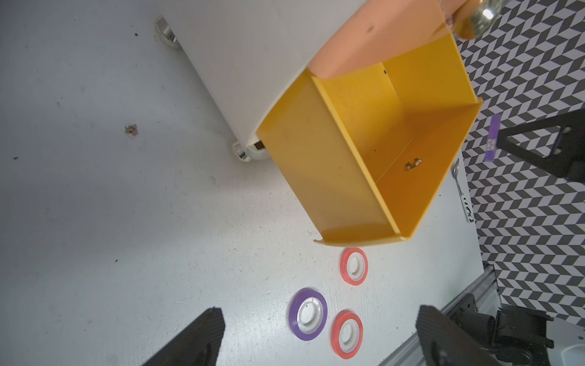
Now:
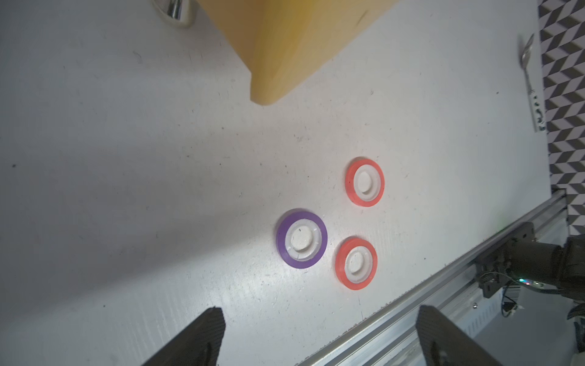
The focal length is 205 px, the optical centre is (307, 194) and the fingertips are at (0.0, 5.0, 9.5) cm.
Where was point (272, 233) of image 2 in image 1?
[286, 309]
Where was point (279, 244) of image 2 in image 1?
[291, 319]
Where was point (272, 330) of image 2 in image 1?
out of view
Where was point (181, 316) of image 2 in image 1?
out of view
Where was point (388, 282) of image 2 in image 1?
[370, 351]
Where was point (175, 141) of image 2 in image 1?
[228, 237]
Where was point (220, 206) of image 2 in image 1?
[252, 287]
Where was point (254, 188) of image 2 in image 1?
[277, 272]
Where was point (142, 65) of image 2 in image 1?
[214, 184]
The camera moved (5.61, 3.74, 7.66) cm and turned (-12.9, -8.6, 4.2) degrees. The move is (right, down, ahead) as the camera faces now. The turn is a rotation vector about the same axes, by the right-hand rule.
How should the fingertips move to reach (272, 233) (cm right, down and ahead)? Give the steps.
Same point in image 1: (286, 309)
Lens distortion: small
Corrected for the turn = (286, 309) rotated by (12.9, 8.6, -4.2) degrees = (324, 254)
Disparity in x = 324 - 272 = 52 px
Pixels from centre = 324 - 307 = 17 px
Depth = (focal length * move right - pixels from centre * move ahead) / disparity = (205 * 5.61 - 17 * 7.66) / 52 = (1150.05 - 130.22) / 52 = 1019.83 / 52 = 19.6 cm
Right of the camera: about -3.4 cm
Down from the camera: about 3.5 cm
From the fingertips = (right, down, depth) - fingertips = (-3.4, 3.5, 19.6) - (0.0, 5.0, 9.5) = (-3.4, -1.5, 10.1) cm
Would the fingertips close on that exact spot? no
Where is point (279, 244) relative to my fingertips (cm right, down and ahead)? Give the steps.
Same point in image 1: (291, 319)
Lens distortion: small
Corrected for the turn = (291, 319) rotated by (12.9, 8.6, -4.2) degrees = (329, 262)
Disparity in x = 329 - 279 = 50 px
Pixels from centre = 329 - 307 = 22 px
Depth = (focal length * move right - pixels from centre * move ahead) / disparity = (205 * 5.61 - 22 * 7.66) / 50 = (1150.05 - 168.52) / 50 = 981.53 / 50 = 19.6 cm
Right of the camera: about -2.8 cm
Down from the camera: about 4.5 cm
From the fingertips = (right, down, depth) - fingertips = (-2.8, 4.5, 19.6) - (0.0, 5.0, 9.5) = (-2.8, -0.5, 10.1) cm
Would the fingertips close on that exact spot? no
